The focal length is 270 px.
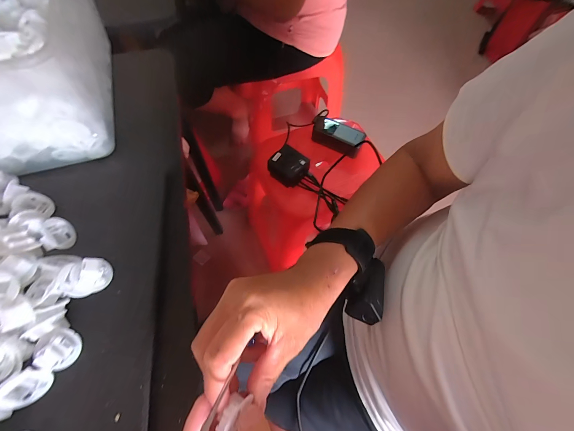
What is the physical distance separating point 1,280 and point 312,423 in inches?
15.53

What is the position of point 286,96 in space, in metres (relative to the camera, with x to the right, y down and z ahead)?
(-0.001, -0.575, 1.310)

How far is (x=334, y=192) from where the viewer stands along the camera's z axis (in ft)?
2.168

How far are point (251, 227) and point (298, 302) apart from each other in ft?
3.035

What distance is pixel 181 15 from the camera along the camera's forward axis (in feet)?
2.254

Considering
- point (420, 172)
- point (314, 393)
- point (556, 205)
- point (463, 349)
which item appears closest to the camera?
point (556, 205)

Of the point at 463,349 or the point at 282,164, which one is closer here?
the point at 463,349

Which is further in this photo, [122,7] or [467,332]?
[122,7]

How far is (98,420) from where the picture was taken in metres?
0.223

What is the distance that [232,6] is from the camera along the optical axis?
0.652 metres

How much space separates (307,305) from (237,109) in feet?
3.151

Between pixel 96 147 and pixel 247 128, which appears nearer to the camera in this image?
pixel 96 147

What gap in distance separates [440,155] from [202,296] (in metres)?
0.952

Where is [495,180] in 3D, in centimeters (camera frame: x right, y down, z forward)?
(17.3, -2.9, 22.6)

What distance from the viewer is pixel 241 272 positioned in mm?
1110

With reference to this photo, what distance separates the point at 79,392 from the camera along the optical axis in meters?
0.232

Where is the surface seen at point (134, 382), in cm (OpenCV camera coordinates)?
(-13.1, 14.3, 23.3)

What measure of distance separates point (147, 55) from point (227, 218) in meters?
0.722

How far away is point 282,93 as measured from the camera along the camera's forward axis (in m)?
1.282

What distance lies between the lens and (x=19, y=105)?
0.256 metres

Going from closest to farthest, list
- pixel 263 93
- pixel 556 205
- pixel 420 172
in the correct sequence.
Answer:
pixel 556 205 → pixel 420 172 → pixel 263 93

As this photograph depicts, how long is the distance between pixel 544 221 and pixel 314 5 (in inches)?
28.51

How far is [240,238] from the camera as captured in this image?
3.644 feet
